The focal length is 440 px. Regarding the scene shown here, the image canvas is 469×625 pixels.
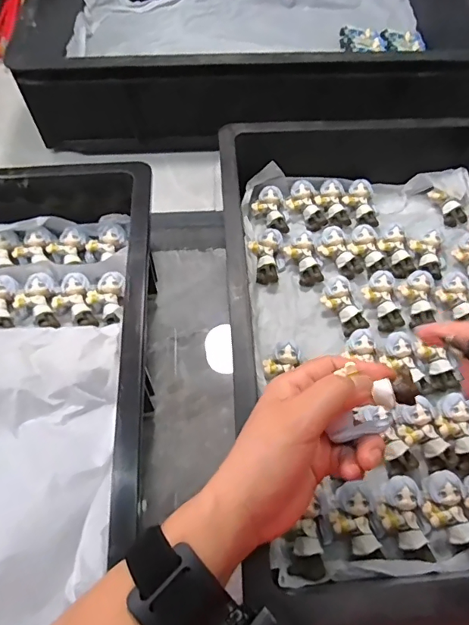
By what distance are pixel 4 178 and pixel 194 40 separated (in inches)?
18.33

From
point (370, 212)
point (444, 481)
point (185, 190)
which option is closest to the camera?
point (444, 481)

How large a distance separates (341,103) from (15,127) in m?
0.445

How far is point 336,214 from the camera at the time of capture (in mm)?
524

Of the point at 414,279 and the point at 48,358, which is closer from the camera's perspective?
the point at 48,358

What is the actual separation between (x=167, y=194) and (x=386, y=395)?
0.413m

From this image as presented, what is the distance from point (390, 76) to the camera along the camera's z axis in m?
0.549

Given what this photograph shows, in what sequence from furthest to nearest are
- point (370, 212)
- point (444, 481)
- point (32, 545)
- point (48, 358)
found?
point (370, 212) → point (48, 358) → point (444, 481) → point (32, 545)

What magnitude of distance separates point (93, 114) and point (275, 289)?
31.5 centimetres

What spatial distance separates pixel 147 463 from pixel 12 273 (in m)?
0.233

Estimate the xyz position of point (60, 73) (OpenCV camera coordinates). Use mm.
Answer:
(-192, -267, 506)

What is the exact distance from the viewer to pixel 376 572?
30.9cm

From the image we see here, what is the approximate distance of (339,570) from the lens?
32.2 centimetres

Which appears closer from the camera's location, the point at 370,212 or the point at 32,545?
the point at 32,545

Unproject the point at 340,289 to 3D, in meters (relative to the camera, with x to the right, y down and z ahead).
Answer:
(0.110, -0.024, 0.447)

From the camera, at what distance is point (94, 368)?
1.284 ft

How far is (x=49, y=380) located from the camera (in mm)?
390

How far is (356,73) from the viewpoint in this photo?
21.38 inches

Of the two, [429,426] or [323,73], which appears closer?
[429,426]

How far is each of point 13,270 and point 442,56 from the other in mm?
555

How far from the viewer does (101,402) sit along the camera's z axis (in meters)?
0.384

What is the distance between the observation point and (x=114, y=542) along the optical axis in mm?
273

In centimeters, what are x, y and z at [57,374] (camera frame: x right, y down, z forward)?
(-15.1, 5.3, 39.2)
